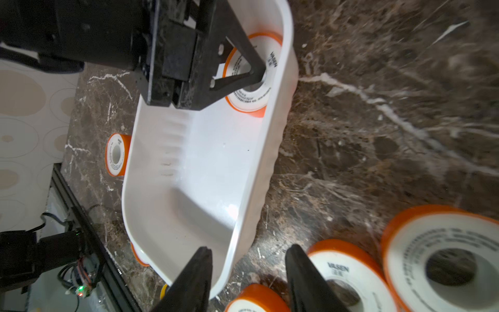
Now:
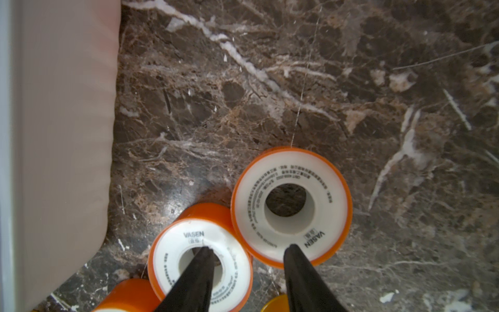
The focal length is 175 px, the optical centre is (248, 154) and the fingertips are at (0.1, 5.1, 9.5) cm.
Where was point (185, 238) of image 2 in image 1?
[328, 267]
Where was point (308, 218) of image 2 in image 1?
[486, 296]
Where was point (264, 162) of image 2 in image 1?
[429, 220]
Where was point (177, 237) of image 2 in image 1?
[320, 264]
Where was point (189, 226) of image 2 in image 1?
[334, 258]
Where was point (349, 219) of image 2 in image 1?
out of view
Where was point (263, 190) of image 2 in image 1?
[426, 248]
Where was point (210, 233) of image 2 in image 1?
[355, 271]
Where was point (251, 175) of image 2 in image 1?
[411, 229]
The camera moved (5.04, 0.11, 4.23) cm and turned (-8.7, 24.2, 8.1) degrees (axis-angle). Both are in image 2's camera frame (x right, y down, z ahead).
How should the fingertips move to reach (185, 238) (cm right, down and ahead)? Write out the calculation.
In image 1: (328, 267)
Lens distortion: small
With the camera's turn undone = (328, 267) rotated by (8.7, -24.2, -8.1) degrees = (257, 218)
Shift in x = 257 - 185 = 72 px
Pixels from centre = 257 - 248 = 9 px
Depth = (focal length * move right - pixels from centre * move ahead) / shift = (175 * 5.04 - 9 * 4.23) / 72 = (882 - 38.07) / 72 = 843.93 / 72 = 11.7 cm
Right of the camera ≈ -4.2 cm
Down from the camera ≈ 5.2 cm
Offset = (right, down, depth) - fingertips = (-4.2, 5.2, 11.7) - (0.1, 5.1, 9.5) = (-4.3, 0.1, 2.2) cm
Would the fingertips close on that exact spot? no
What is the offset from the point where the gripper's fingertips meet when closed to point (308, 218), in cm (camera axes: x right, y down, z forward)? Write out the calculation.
In image 1: (486, 296)
Lens distortion: small
With the camera's turn undone = (486, 296) rotated by (8.7, -24.2, -8.1) degrees = (347, 204)
Shift in x = 347 - 308 = 39 px
Pixels from centre = 347 - 248 = 99 px
Depth = (focal length * move right - pixels from centre * move ahead) / shift = (175 * 5.04 - 99 * 4.23) / 39 = (882 - 418.77) / 39 = 463.23 / 39 = 11.9 cm
Right of the camera ≈ 4.1 cm
Down from the camera ≈ 4.0 cm
Offset = (right, down, depth) - fingertips = (4.1, 4.0, 11.9) - (0.1, 5.1, 9.5) = (4.0, -1.1, 2.4) cm
Would the fingertips close on that exact spot? no
